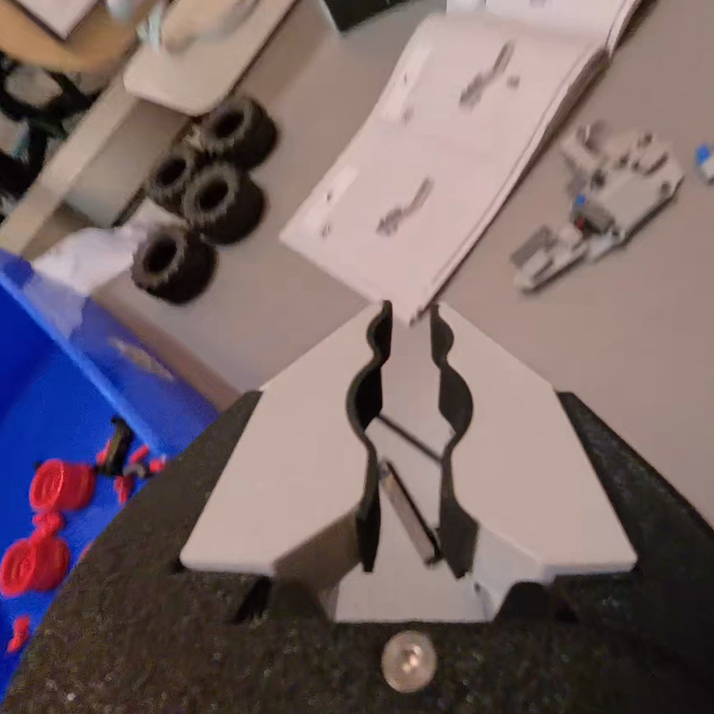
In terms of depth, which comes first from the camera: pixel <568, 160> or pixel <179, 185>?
Pixel <568, 160>.
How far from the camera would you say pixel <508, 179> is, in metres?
Approx. 0.242 metres.
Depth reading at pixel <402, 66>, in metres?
Approx. 0.300 metres.
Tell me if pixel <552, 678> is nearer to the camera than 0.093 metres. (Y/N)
Y.
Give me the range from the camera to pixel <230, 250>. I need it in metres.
Approx. 0.339 metres.
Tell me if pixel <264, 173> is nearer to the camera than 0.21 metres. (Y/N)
N.
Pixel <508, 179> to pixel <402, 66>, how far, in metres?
Approx. 0.124 metres.
